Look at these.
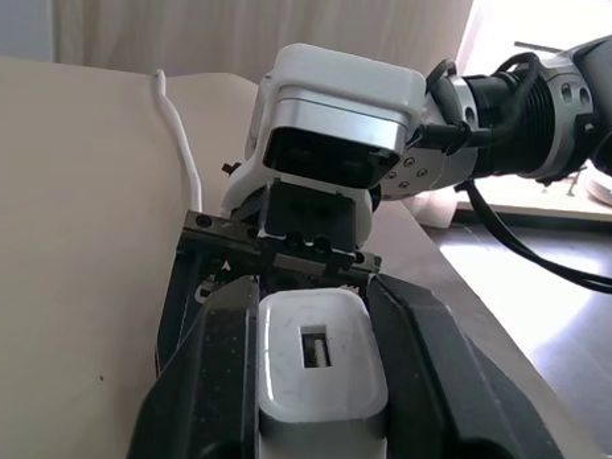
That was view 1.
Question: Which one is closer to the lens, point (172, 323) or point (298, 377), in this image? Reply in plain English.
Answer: Looks like point (298, 377).

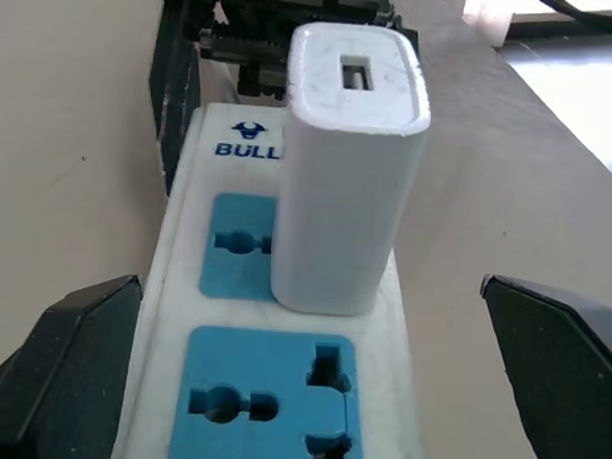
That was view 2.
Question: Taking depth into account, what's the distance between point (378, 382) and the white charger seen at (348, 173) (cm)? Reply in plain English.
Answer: Best guess: 4.4 centimeters.

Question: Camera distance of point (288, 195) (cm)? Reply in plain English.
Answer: Roughly 10.1 centimeters.

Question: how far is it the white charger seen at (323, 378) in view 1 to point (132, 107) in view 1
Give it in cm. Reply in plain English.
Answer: I'd say 48.5 centimeters.

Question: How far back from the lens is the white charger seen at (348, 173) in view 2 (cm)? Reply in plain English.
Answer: 9.5 centimeters, roughly.

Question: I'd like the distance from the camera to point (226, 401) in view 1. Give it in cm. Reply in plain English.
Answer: About 6.2 centimeters from the camera.

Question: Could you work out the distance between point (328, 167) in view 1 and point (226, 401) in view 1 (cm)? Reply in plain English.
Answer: 13.2 centimeters or so.

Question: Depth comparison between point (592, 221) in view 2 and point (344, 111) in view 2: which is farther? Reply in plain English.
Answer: Point (592, 221) in view 2 is further.

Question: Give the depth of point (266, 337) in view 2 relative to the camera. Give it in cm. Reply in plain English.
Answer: Estimated at 10.8 centimeters.

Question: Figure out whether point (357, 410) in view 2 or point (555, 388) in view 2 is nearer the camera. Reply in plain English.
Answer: Point (555, 388) in view 2 is the nearer one.

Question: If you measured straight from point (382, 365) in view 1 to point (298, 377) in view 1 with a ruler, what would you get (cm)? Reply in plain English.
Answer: It comes to 1.4 centimeters.

